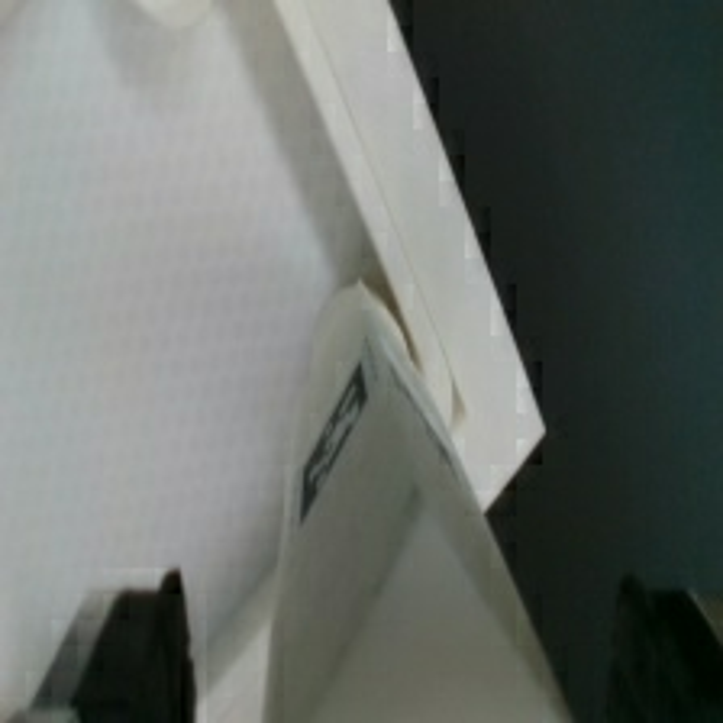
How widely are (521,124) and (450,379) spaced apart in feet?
0.209

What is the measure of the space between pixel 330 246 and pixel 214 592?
3.41 inches

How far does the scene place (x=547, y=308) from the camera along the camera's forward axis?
0.200m

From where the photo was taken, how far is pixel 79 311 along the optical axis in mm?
178

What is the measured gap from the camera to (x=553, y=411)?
205 millimetres

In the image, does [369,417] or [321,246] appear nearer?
[369,417]

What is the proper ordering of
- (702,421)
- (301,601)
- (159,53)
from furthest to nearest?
(702,421) > (159,53) > (301,601)

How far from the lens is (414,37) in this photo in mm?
183

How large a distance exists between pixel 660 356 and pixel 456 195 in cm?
10.3

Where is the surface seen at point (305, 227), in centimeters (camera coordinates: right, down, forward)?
(-2.2, -2.6, 18.3)

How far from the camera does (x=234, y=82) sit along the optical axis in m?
0.174

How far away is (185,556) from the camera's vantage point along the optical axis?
19.3 cm

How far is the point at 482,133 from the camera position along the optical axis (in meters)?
0.189

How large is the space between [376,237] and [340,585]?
10.0 centimetres

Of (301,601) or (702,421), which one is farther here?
(702,421)

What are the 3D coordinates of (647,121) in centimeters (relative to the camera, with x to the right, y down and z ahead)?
(10.7, -5.0, 19.5)

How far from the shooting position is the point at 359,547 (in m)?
0.070

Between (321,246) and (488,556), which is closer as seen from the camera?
(488,556)

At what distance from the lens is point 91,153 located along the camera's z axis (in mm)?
172

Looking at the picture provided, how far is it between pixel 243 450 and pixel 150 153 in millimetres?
67

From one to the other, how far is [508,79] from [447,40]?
0.024 meters

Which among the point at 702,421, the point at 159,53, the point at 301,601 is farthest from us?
the point at 702,421

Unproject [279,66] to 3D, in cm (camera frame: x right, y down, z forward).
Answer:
(-3.0, -5.6, 17.5)
